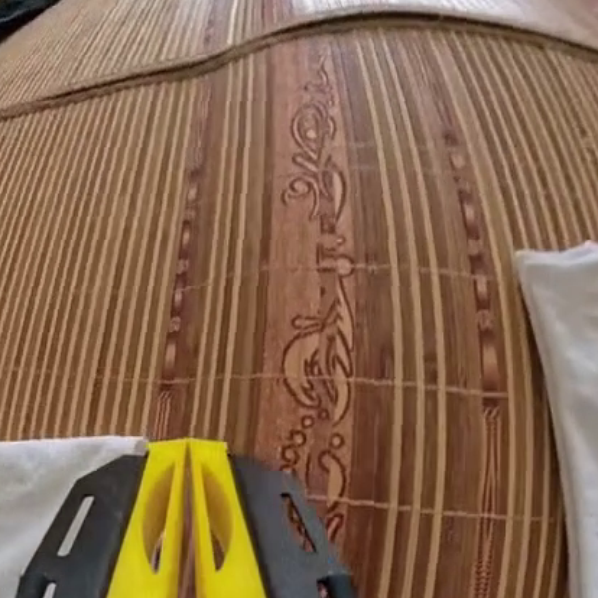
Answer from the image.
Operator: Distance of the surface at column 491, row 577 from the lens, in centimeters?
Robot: ~16.3 centimeters.
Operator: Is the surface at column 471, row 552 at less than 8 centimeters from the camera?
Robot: Nope.
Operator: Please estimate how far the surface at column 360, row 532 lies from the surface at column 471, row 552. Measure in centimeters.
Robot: ~5.9 centimeters.
